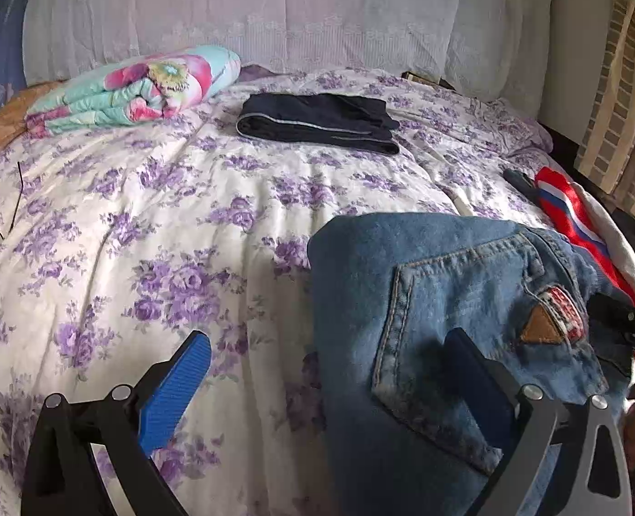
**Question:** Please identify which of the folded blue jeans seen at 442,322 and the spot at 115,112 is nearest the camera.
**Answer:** folded blue jeans seen at 442,322

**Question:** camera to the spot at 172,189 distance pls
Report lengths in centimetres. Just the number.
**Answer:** 24.2

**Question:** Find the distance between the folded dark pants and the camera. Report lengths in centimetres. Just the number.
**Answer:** 39.5

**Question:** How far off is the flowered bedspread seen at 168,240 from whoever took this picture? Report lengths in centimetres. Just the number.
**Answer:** 19.1

